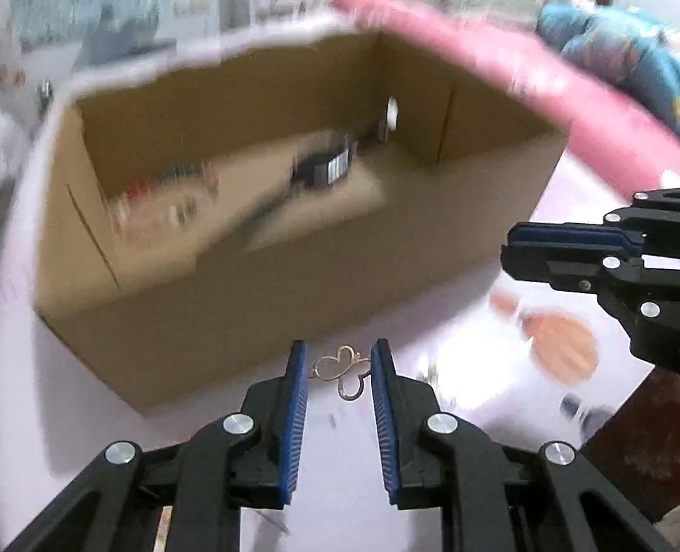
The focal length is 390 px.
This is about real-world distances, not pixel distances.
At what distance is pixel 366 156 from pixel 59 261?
278 millimetres

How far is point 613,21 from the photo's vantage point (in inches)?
17.75

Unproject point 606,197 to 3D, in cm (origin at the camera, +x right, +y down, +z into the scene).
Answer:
(26.7, -7.5, 31.4)

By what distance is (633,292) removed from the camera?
0.108 m

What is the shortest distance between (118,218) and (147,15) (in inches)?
70.94

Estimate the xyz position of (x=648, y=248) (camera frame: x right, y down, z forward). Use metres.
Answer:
(0.125, -0.010, 0.119)

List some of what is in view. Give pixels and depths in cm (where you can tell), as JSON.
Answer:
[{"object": "gold butterfly earring", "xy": [338, 373]}, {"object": "open cardboard box", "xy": [225, 292], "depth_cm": 14.3}, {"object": "pale worktop", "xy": [338, 507], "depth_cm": 17.1}]

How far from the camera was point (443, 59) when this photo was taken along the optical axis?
268 millimetres

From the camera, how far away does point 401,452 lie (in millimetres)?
75

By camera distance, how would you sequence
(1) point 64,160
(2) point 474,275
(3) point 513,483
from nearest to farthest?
(3) point 513,483
(1) point 64,160
(2) point 474,275

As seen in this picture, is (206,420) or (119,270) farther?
(119,270)

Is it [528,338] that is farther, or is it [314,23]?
[314,23]

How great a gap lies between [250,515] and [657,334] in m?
0.192

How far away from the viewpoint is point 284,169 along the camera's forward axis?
0.328 metres

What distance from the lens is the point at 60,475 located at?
15.9cm

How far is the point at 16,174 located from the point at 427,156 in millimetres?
1536

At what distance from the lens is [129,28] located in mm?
1354

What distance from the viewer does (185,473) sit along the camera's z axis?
6.3 cm
